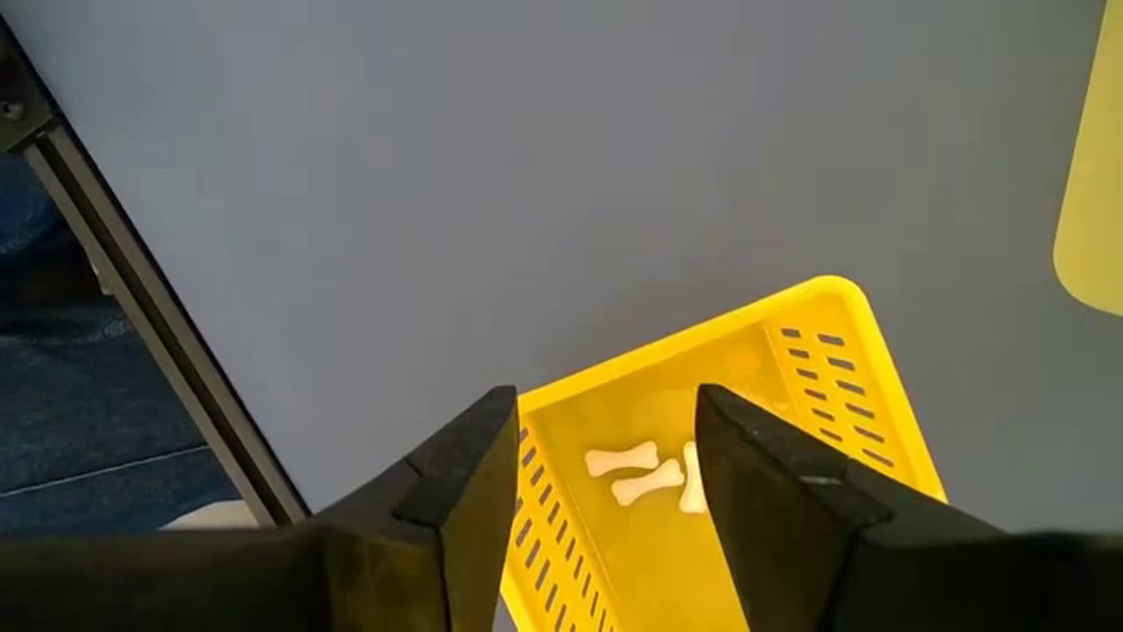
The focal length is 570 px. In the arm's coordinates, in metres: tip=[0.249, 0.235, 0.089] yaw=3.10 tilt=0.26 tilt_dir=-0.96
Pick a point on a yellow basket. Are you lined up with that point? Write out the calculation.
Yellow basket: at (615, 567)
Spot straight below the gripper: (625, 370)
Error right in the image ~ -0.005 m
Error up in the image ~ -0.089 m
Image right, in the arm's axes = (cos(yaw), sin(yaw)) = (cos(3.10), sin(3.10)) = (-0.999, 0.042)
Image up, in the arm's axes = (-sin(yaw), cos(yaw)) = (-0.042, -0.999)
Move = error right * image right + error up * image up = -0.005 * (-0.999, 0.042) + (-0.089) * (-0.042, -0.999) = (0.009, 0.089) m
Target = tip + move = (0.249, 0.235) + (0.009, 0.089) = (0.258, 0.324) m
Length of the move = sqrt(0.009**2 + 0.089**2) = 0.089 m
Lined up (within 0.02 m)? 0.089 >= 0.02, so no
